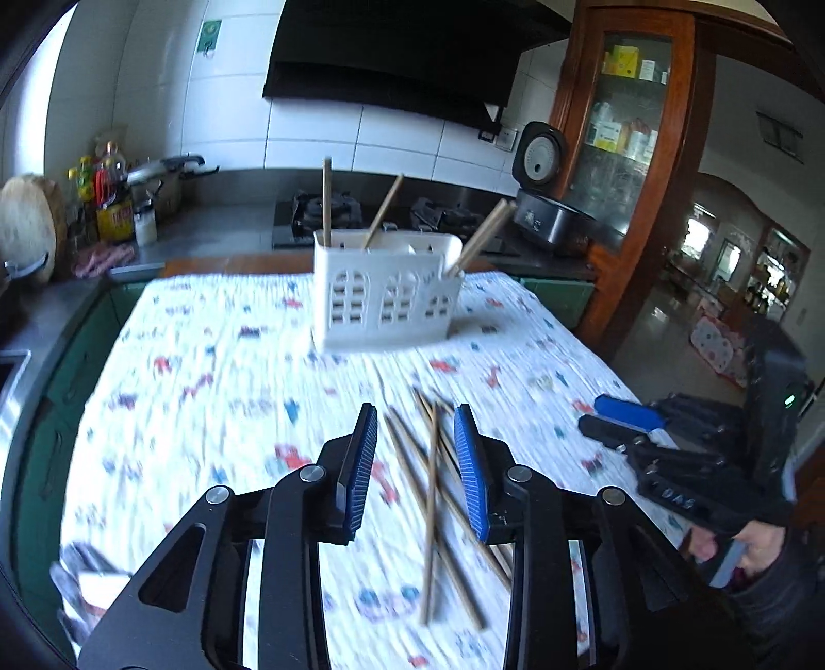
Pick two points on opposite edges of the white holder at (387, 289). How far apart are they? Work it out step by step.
Real size ≈ 15.6 cm
Edges: (387, 231), (387, 350)
Apparent size = 350 - 231 = 119 px
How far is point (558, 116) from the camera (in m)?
1.10
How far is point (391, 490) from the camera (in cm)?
26.2
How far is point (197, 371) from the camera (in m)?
0.32
